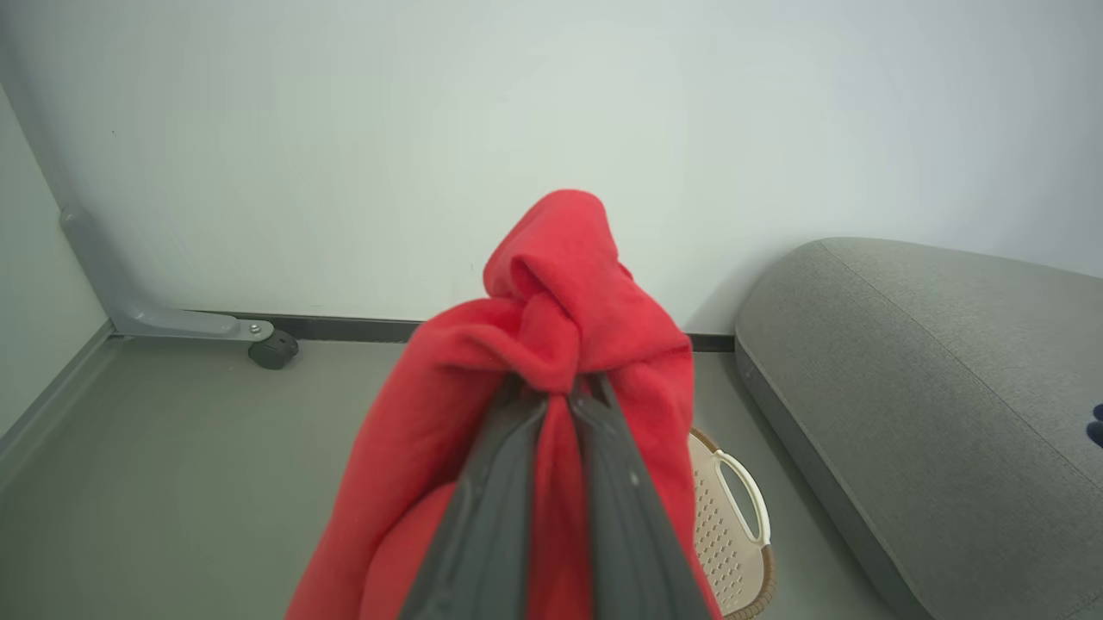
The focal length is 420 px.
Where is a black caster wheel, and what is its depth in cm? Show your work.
Location: (273, 351)
Edges: (258, 364), (288, 335)
Apparent span = sqrt((288 - 258)**2 + (364 - 335)**2) = 42 px
Actual span ~ 6.4 cm
Depth = focal length * actual span / apparent span = 420 * 6.4 / 42 = 64.0 cm
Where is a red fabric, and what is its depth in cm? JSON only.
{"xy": [569, 321], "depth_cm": 9.1}
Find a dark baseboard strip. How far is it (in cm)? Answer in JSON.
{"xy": [312, 328], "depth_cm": 68.1}
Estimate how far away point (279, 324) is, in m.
0.664
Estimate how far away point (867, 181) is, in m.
0.672
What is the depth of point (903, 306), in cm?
52.5
